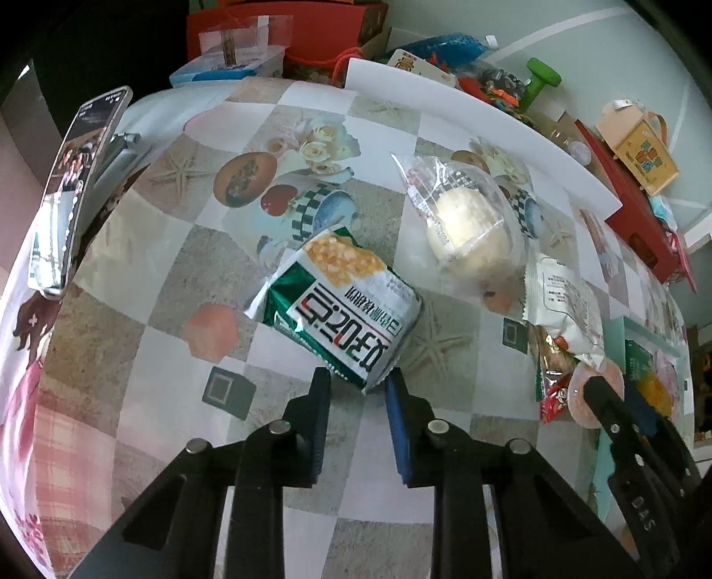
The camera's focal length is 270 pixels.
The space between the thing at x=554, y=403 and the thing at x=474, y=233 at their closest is 7.6 cm.
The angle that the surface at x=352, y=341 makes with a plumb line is 86°.
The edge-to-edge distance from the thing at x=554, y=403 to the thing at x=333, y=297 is 10.5 cm.
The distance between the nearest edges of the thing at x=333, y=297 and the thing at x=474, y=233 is 2.7 cm.
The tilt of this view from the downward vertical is 25°.
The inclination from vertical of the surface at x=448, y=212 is 44°.
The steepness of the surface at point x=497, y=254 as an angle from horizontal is 52°.
